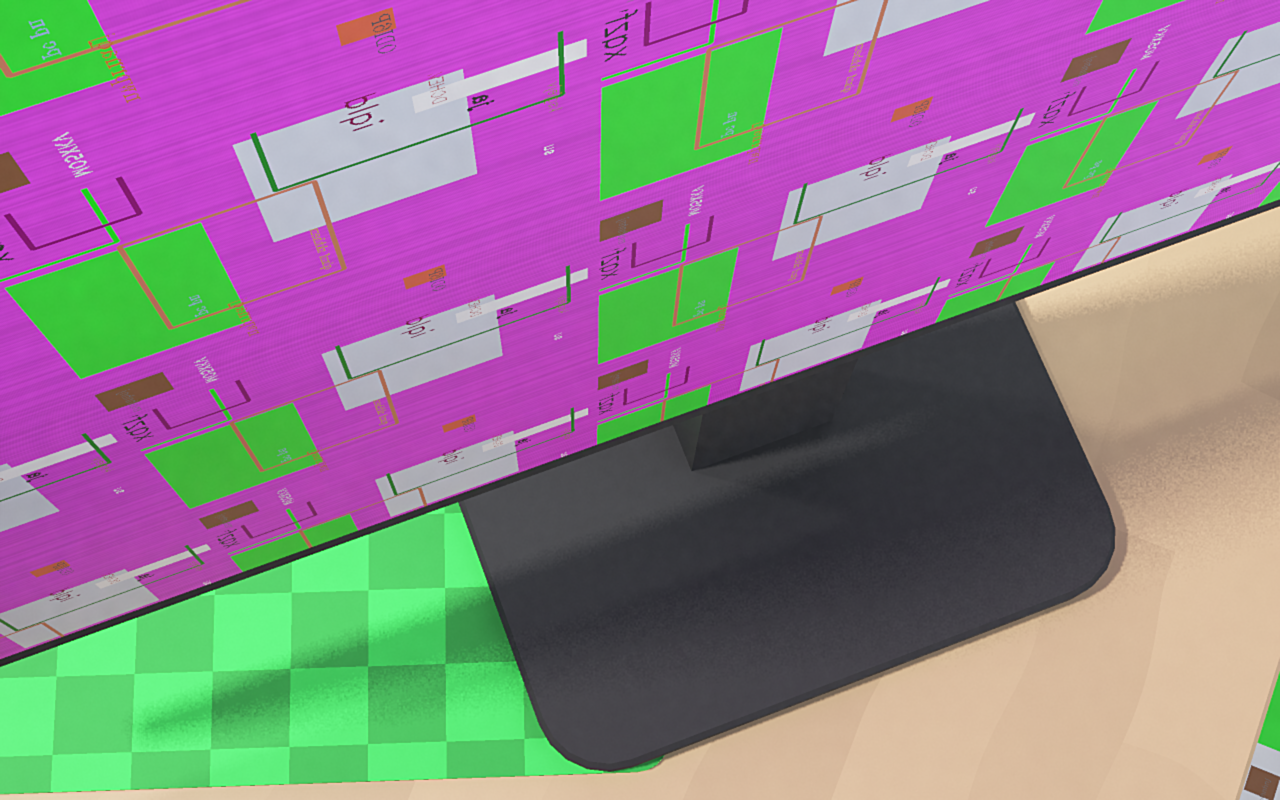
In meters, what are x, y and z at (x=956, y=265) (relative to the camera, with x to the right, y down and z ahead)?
(0.088, -0.037, 0.542)

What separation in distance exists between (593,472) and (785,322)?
186 mm

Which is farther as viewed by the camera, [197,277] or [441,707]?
[441,707]

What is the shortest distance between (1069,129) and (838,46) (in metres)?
0.117

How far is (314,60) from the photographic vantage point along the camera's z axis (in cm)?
30.1

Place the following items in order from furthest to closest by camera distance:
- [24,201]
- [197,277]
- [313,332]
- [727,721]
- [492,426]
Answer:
[727,721] > [492,426] > [313,332] > [197,277] > [24,201]

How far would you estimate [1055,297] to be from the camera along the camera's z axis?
739 mm

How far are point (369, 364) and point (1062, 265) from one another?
240 mm

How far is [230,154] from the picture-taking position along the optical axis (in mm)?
320

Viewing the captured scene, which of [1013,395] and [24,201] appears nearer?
[24,201]

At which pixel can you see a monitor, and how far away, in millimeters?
(584,286), 445 millimeters

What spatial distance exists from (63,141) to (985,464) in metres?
0.467

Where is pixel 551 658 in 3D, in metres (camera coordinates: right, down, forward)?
(-0.031, 0.091, 0.683)

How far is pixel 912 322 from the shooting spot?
582 mm

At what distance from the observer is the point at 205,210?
1.103 feet

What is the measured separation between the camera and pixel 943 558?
697 mm

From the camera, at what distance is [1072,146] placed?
1.578ft

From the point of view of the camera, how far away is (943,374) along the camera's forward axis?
71.6 cm
